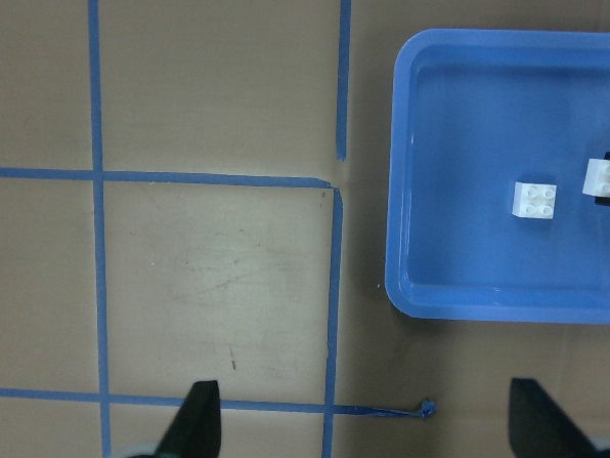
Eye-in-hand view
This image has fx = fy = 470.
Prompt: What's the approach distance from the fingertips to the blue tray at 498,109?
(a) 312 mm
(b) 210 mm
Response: (a)

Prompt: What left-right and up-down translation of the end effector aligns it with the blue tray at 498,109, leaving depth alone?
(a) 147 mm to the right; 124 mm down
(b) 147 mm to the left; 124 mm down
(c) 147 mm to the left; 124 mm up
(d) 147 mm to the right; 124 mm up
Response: (d)

